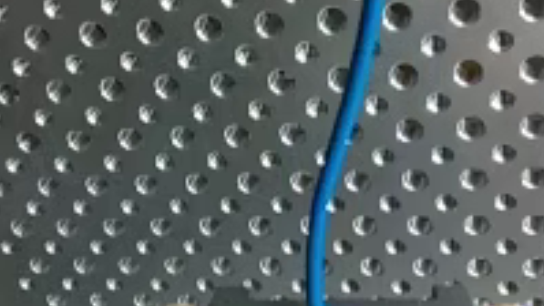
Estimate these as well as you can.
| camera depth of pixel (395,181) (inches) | 11.1 |
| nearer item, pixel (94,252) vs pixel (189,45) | pixel (189,45) |
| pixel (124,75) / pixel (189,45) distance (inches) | 1.1 |
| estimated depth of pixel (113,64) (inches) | 11.1 |
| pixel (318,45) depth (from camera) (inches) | 10.2 |
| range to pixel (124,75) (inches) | 11.2 |
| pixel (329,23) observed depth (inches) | 10.1 |
